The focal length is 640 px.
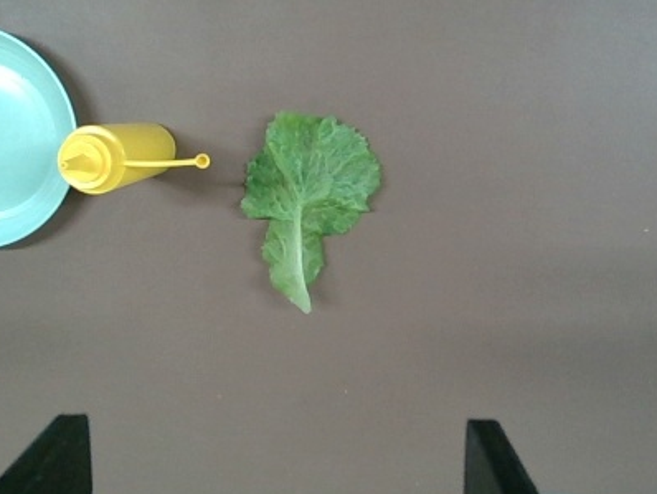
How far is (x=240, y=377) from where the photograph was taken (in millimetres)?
620

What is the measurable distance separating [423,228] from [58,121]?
0.342 meters

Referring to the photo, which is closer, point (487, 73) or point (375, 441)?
point (487, 73)

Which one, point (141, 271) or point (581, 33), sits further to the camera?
point (141, 271)

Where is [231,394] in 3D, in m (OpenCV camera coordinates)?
(-0.093, 0.140, 0.624)

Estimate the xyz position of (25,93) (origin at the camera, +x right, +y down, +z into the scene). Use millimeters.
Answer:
(-272, -138, 560)

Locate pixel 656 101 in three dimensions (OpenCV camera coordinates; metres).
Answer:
(0.290, -0.129, 0.556)

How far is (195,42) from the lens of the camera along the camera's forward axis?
0.554 m

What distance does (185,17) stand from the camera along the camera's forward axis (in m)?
0.549

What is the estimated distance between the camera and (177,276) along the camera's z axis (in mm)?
601

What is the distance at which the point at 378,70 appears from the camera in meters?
0.556

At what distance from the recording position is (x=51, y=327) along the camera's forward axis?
0.614 meters

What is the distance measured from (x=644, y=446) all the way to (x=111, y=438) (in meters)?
0.517

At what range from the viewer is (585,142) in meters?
0.565

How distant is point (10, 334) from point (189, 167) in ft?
0.787

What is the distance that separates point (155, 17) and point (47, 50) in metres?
0.104

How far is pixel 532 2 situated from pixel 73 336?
521 millimetres

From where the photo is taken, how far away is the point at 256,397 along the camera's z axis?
62.4cm

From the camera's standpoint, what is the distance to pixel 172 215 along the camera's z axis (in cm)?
58.8

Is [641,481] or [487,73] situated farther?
[641,481]

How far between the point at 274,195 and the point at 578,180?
10.78 inches
